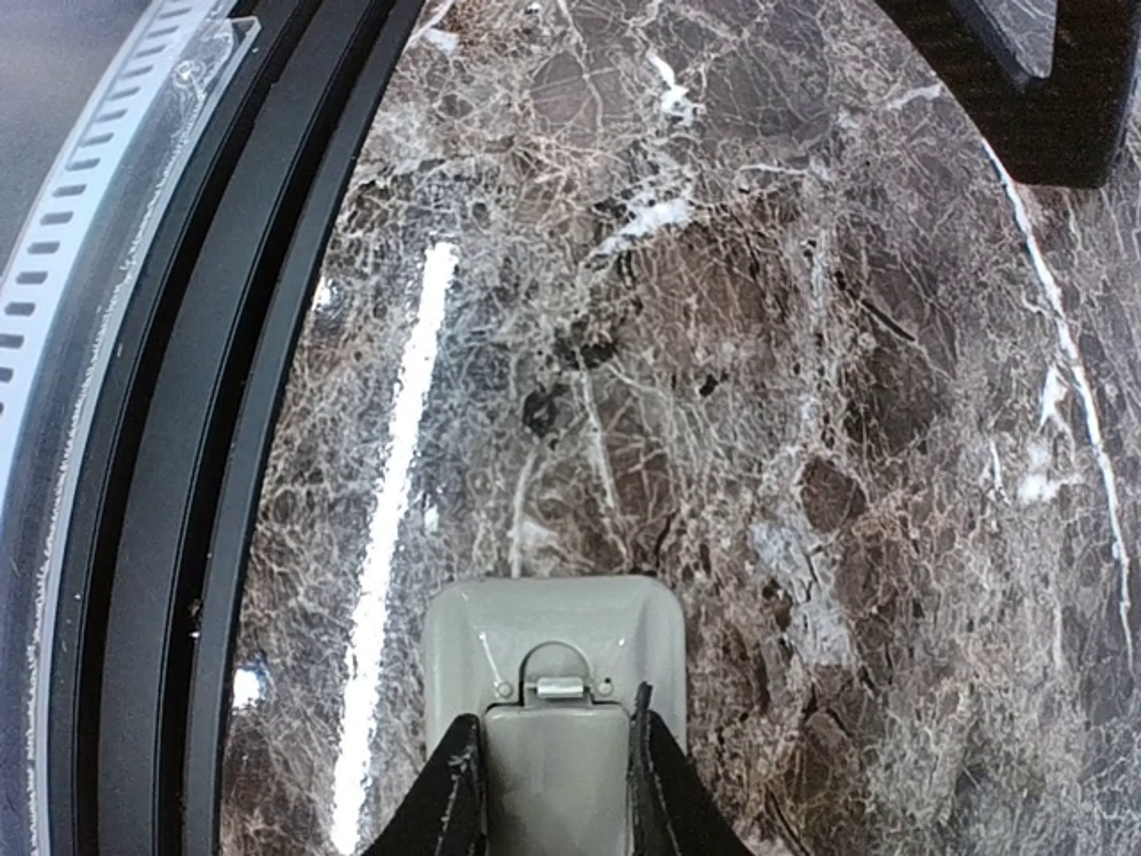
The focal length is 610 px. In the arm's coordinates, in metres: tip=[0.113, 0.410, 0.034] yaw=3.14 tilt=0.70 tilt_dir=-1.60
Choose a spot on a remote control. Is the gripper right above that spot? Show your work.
Remote control: at (551, 660)
Where the gripper would land: (556, 739)
Error right in the image ≈ -0.001 m
Error up in the image ≈ 0.014 m
Image right, in the arm's axes = (cos(yaw), sin(yaw)) = (cos(3.14), sin(3.14)) = (-1.000, 0.002)
Image up, in the arm's axes = (-sin(yaw), cos(yaw)) = (-0.002, -1.000)
Move = error right × image right + error up × image up = -0.001 × (-1.000, 0.002) + 0.014 × (-0.002, -1.000) = (0.001, -0.014) m
Target = tip + move = (0.113, 0.410) + (0.001, -0.014) = (0.114, 0.396) m
Distance to move = √(0.001² + (-0.014)²) = 0.014 m
Lined up (within 0.02 m)? 0.014 < 0.02, so yes
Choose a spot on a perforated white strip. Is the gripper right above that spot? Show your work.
Perforated white strip: at (77, 205)
Where the gripper would land: (556, 739)
Error right in the image ≈ -0.154 m
Error up in the image ≈ 0.136 m
Image right, in the arm's axes = (cos(yaw), sin(yaw)) = (cos(3.14), sin(3.14)) = (-1.000, 0.002)
Image up, in the arm's axes = (-sin(yaw), cos(yaw)) = (-0.002, -1.000)
Move = error right × image right + error up × image up = -0.154 × (-1.000, 0.002) + 0.136 × (-0.002, -1.000) = (0.154, -0.136) m
Target = tip + move = (0.113, 0.410) + (0.154, -0.136) = (0.267, 0.274) m
Distance to move = √(0.154² + (-0.136)²) = 0.205 m
Lined up (within 0.02 m)? 0.205 ≥ 0.02, so no
